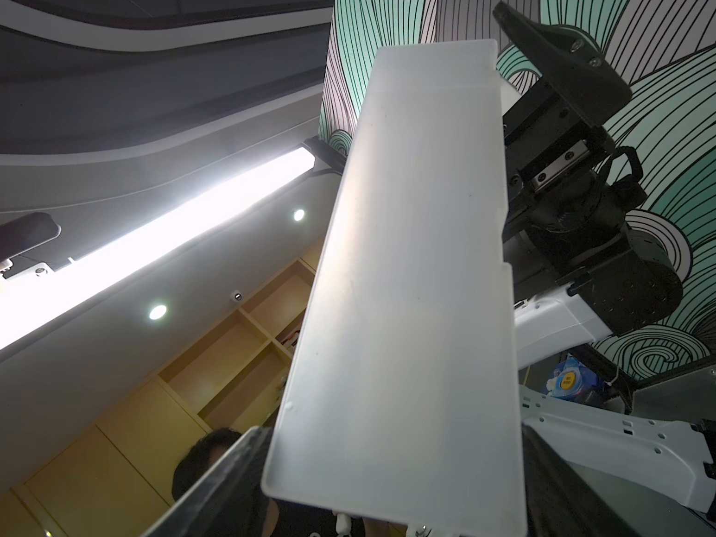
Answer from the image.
The surface at [378, 275] lies at roughly 11 centimetres from the camera.
The depth of the surface at [615, 444] is 32 centimetres.
The distance from the camera to the surface at [668, 207] is 43 centimetres.
Of the surface at [235, 516] and the surface at [340, 245], the camera is closer to the surface at [235, 516].
The distance between the lens and the surface at [601, 431] is 33 centimetres.
